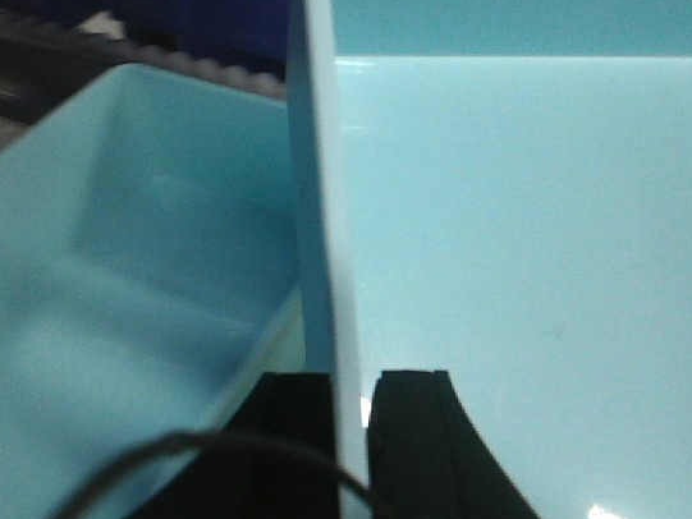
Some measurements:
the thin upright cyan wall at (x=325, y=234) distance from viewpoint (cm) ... 11
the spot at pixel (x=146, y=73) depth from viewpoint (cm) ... 42
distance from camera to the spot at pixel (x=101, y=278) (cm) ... 45
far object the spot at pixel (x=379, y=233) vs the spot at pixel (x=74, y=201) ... spot at pixel (x=74, y=201)
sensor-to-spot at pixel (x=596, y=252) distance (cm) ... 21
